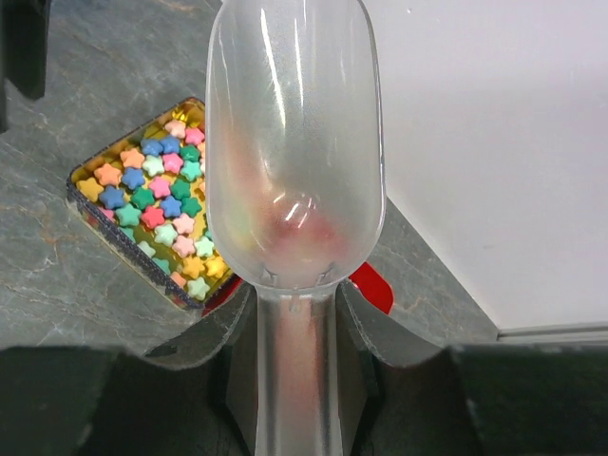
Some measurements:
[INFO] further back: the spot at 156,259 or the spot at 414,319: The spot at 414,319.
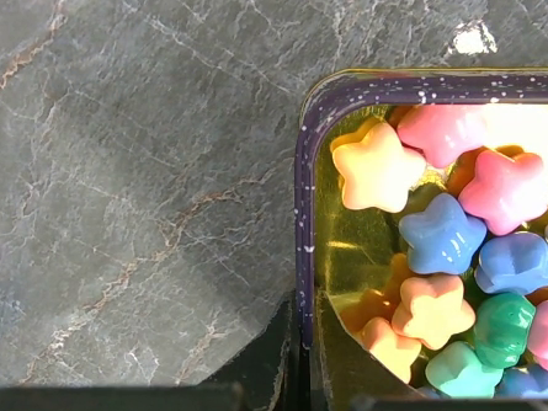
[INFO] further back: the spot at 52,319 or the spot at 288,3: The spot at 52,319.
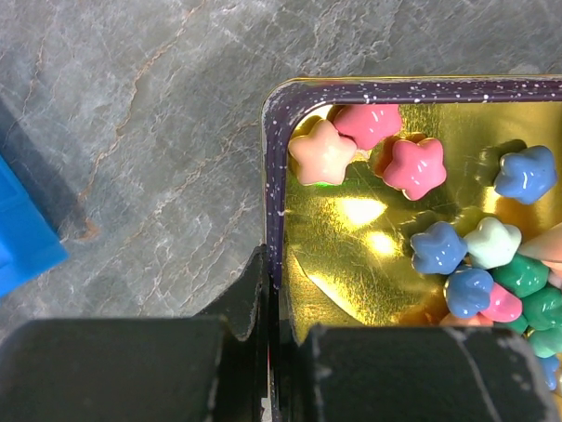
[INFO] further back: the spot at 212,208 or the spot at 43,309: The spot at 43,309.
